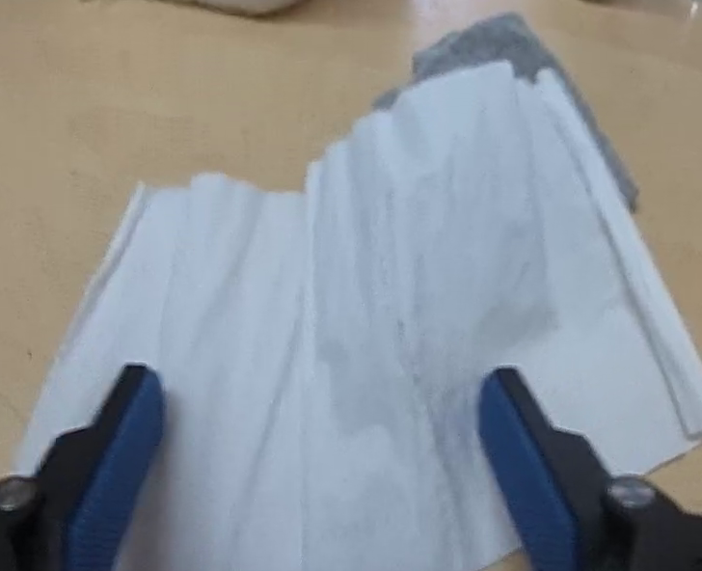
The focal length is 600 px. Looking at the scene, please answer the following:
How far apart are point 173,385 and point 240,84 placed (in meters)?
0.124

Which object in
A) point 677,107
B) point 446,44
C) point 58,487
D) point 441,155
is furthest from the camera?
point 677,107

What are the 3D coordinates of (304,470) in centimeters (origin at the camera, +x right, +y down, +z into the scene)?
(-0.9, 3.9, 12.0)

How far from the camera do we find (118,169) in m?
0.178

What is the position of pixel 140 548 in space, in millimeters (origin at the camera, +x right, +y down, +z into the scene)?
(-42, 55, 107)

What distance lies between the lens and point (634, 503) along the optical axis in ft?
0.244

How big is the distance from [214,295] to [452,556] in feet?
0.274

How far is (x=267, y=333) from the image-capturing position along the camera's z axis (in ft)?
0.457

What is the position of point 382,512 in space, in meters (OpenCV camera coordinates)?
(0.007, 0.047, 0.115)

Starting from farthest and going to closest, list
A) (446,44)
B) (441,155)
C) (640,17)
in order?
1. (640,17)
2. (446,44)
3. (441,155)

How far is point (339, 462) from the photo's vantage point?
0.398ft

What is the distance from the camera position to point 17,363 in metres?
0.133

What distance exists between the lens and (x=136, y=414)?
0.102 metres

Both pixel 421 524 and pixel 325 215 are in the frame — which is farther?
pixel 325 215

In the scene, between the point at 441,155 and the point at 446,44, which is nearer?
the point at 441,155

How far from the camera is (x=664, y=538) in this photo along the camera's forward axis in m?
0.067

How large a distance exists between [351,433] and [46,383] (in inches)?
2.94

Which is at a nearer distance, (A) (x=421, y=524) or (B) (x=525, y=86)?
(A) (x=421, y=524)

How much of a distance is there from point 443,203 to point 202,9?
183 mm

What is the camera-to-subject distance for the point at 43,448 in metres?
0.118

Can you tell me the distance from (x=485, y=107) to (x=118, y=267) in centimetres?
10.6

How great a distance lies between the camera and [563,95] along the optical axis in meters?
0.167

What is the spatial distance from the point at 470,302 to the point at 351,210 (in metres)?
0.037
